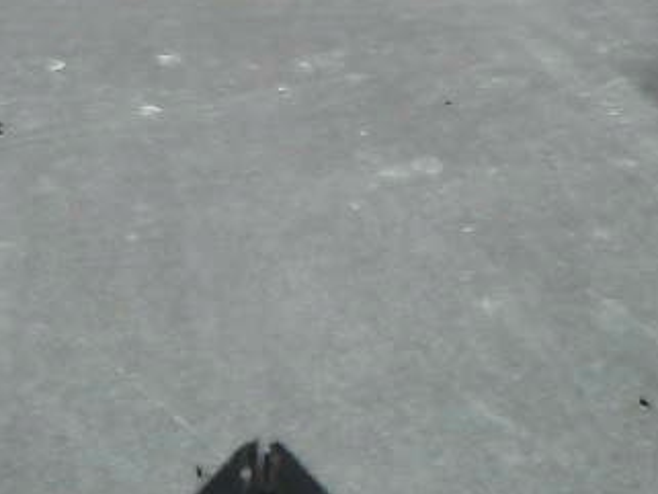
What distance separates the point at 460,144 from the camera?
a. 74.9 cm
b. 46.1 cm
b
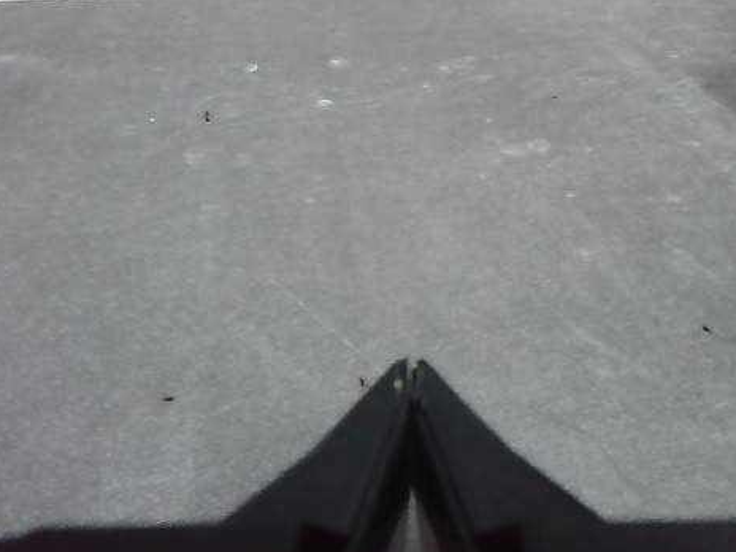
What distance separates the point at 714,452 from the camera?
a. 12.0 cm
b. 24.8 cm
b
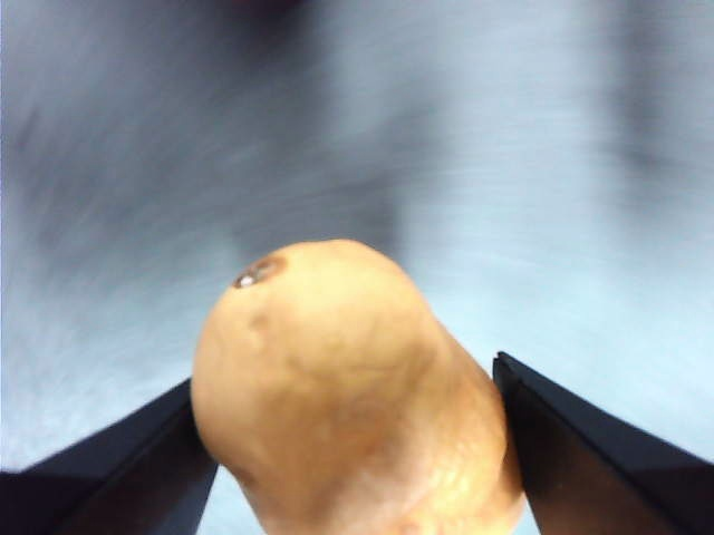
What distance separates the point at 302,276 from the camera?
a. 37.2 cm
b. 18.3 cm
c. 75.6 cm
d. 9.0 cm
d
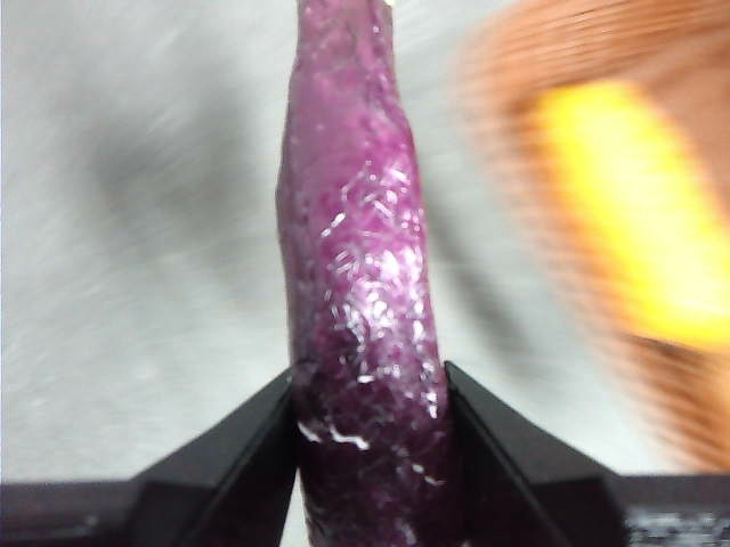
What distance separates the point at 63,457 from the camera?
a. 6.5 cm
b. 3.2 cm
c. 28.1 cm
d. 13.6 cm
c
